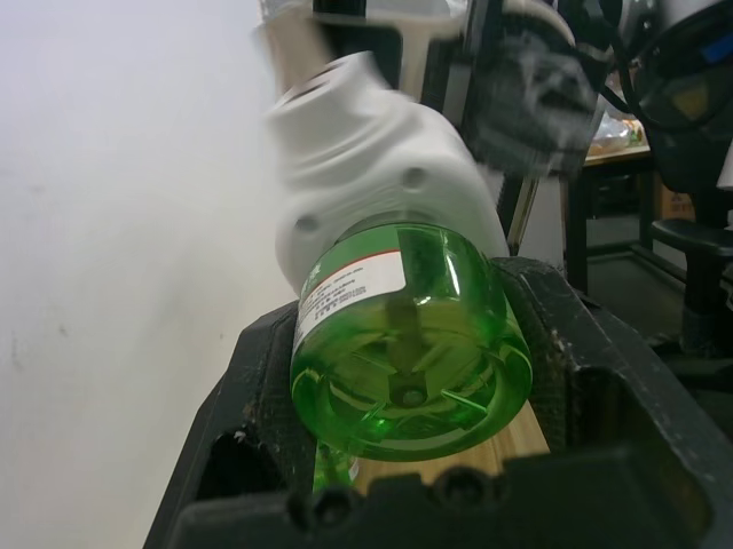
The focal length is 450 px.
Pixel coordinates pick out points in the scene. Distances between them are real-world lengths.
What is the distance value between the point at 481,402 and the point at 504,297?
0.020 meters

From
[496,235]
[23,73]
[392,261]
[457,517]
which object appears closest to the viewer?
[457,517]

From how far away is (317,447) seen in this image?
0.087m

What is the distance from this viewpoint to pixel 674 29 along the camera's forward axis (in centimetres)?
25.2

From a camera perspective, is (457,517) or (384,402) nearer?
(457,517)

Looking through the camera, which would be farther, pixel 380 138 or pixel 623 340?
pixel 380 138

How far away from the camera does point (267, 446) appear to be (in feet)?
0.212

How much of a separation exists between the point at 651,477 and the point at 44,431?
0.275 m

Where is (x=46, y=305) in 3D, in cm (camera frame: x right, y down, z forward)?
(-16.8, 1.7, 23.5)

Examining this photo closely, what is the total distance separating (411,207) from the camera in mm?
94

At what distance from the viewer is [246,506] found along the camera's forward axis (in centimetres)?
6.0

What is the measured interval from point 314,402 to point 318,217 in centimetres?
3.8

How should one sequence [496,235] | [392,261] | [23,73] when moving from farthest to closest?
[23,73] > [496,235] > [392,261]

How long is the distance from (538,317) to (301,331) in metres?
0.039

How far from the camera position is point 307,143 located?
9.3cm

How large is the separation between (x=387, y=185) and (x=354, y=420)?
46 millimetres

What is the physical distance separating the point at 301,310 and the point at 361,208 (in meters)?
0.025

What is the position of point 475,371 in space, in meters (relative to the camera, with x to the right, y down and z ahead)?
(0.019, 0.017, 0.080)

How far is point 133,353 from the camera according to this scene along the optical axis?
305 millimetres

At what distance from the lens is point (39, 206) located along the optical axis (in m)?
0.233

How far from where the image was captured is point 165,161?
35.2cm

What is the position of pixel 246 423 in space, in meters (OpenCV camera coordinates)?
(-0.017, 0.021, 0.063)

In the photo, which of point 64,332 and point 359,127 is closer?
point 359,127
